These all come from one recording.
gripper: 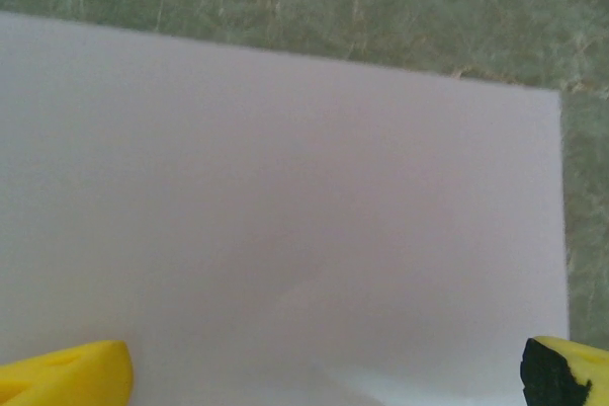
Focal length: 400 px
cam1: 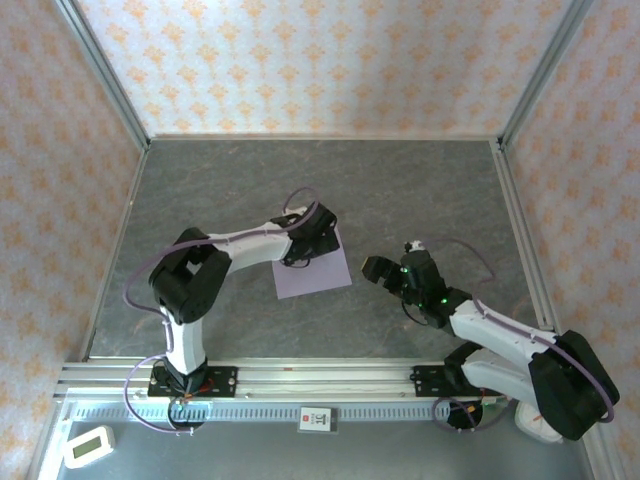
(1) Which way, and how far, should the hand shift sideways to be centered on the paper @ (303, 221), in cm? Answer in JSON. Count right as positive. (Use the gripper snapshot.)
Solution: {"right_cm": -0.6}
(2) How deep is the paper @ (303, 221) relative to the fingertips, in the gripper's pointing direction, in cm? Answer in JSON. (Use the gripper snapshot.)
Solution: {"value_cm": 2.9}
